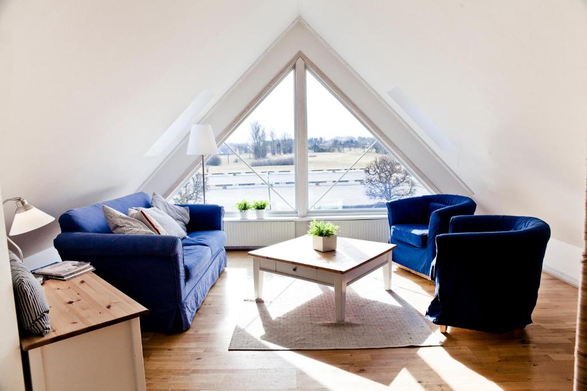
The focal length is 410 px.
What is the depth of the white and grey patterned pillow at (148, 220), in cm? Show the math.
Endpoints: (128, 209), (167, 234)
Physical size ≈ 39.1 cm
Size in pixels = √((167 − 128)² + (234 − 209)²) = 46 px
Depth = focal length × physical size ÷ size in pixels = 410 × 39.1 ÷ 46 = 348.5 cm
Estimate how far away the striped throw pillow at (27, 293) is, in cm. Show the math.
Endpoints: (11, 250), (22, 335)
Physical size ≈ 36.4 cm
Size in pixels = √((22 − 11)² + (335 − 250)²) = 86 px
Depth = focal length × physical size ÷ size in pixels = 410 × 36.4 ÷ 86 = 173.5 cm
